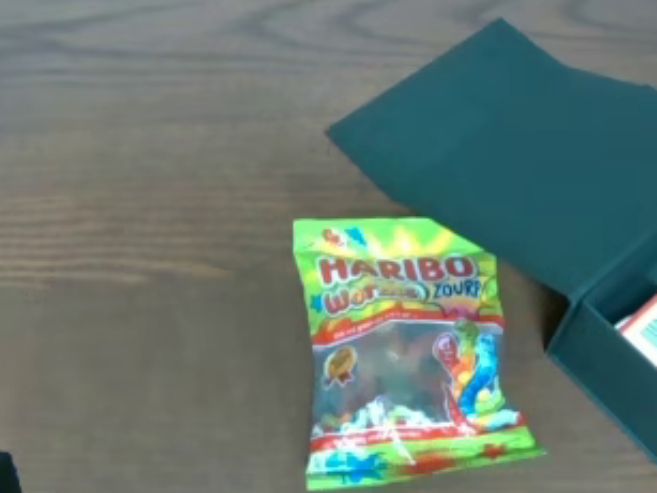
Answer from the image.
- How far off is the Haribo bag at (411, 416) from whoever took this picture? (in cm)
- 41.4 cm
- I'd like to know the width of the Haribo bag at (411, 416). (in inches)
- 4.7 in
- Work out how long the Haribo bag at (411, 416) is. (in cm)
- 16.8 cm
